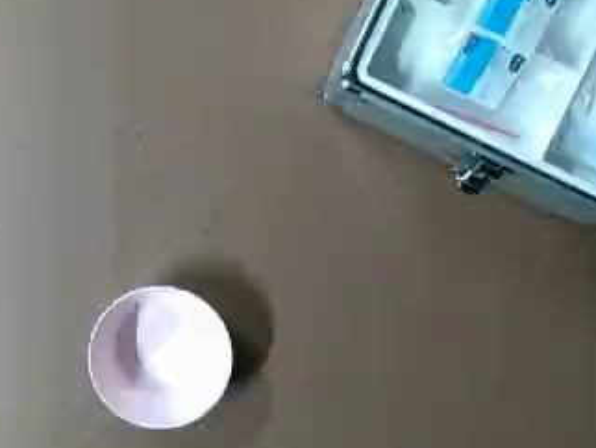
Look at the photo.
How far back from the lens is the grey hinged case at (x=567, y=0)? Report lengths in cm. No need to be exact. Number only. 50
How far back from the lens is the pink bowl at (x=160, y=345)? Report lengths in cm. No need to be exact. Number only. 63
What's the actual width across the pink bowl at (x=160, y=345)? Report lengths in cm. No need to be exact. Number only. 12
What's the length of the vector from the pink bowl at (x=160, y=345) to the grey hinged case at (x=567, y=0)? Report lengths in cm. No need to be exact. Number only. 42
